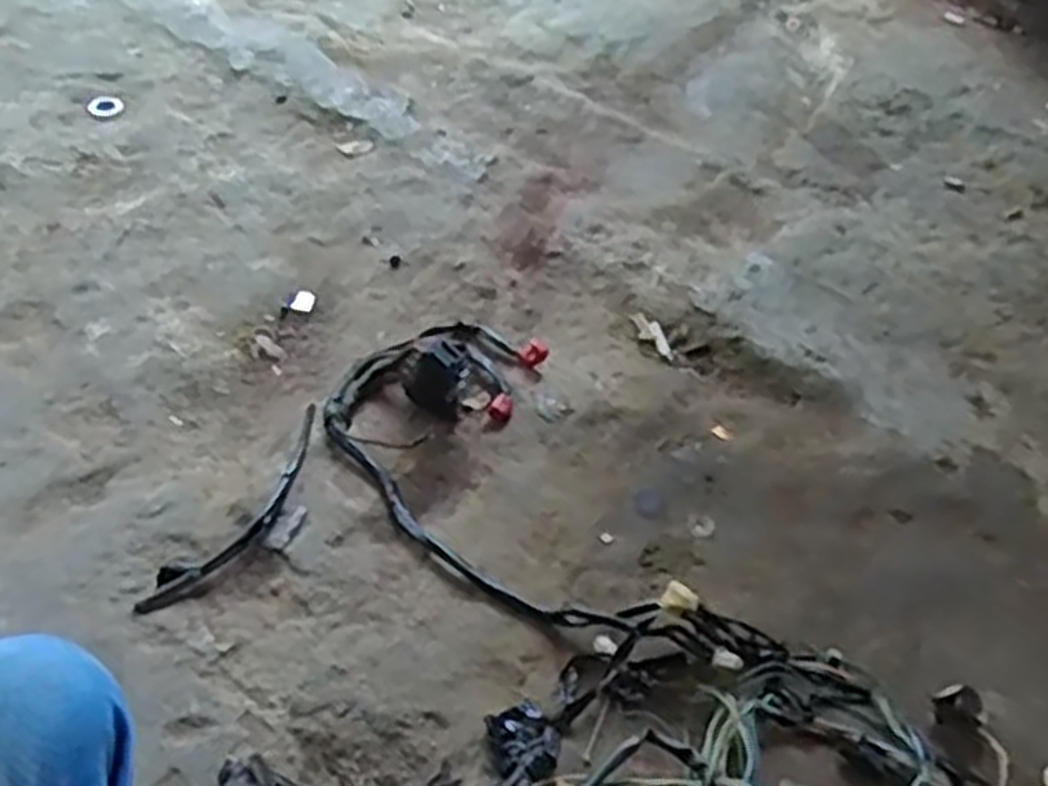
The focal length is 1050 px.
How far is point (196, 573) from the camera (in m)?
0.99
